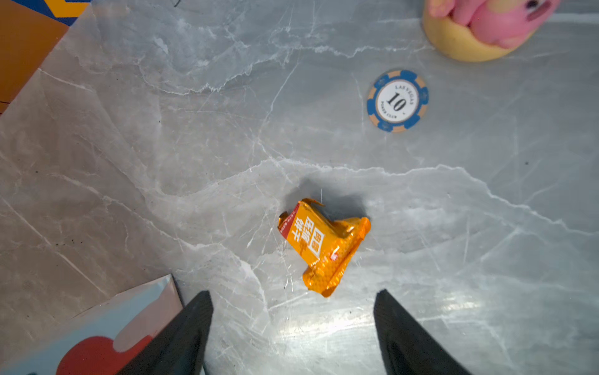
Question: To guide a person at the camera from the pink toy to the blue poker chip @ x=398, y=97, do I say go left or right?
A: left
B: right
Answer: A

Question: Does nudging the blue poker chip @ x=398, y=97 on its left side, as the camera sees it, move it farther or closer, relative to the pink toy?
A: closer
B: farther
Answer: A

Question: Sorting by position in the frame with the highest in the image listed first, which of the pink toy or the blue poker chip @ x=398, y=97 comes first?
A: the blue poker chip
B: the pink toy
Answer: B

